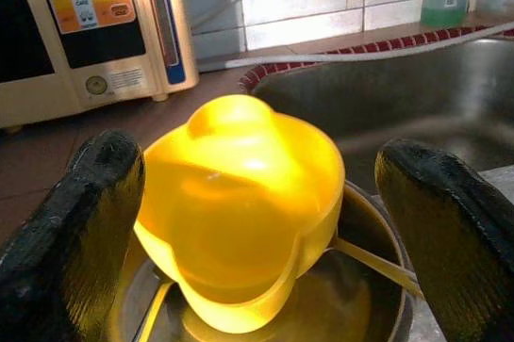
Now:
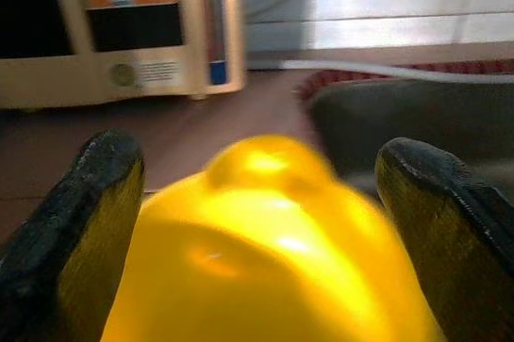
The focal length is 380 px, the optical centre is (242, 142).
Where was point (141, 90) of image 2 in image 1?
[113, 97]
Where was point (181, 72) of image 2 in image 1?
[145, 76]
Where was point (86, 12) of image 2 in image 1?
[61, 36]
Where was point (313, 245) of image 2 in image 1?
[270, 160]
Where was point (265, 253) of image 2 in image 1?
[239, 176]
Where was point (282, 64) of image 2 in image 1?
[225, 64]
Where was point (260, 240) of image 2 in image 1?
[234, 167]
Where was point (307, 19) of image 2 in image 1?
[240, 25]
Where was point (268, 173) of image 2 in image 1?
[231, 120]
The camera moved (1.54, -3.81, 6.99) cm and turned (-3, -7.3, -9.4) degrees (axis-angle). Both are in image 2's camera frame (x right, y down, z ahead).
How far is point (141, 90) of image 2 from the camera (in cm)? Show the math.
Match in image 1: (113, 97)
Lens distortion: small
With the camera's turn undone = (113, 97) rotated by (3, 7.3, 9.4) degrees = (174, 62)
Shift in x = 174 - 141 = 33 px
Pixels from centre = 174 - 242 = -68 px
Depth = (focal length · move right - pixels from centre · move ahead) / shift = (380 · 1.54 - (-68) · 6.99) / 33 = (585.2 - (-475.32)) / 33 = 1060.52 / 33 = 32.1 cm
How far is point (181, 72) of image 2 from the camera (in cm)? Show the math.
Match in image 1: (145, 76)
Lens distortion: small
With the camera's turn undone = (145, 76) rotated by (3, 7.3, 9.4) degrees = (208, 46)
Shift in x = 208 - 181 = 27 px
Pixels from centre = 208 - 242 = -34 px
Depth = (focal length · move right - pixels from centre · move ahead) / shift = (380 · 1.54 - (-34) · 6.99) / 27 = (585.2 - (-237.66)) / 27 = 822.86 / 27 = 30.5 cm
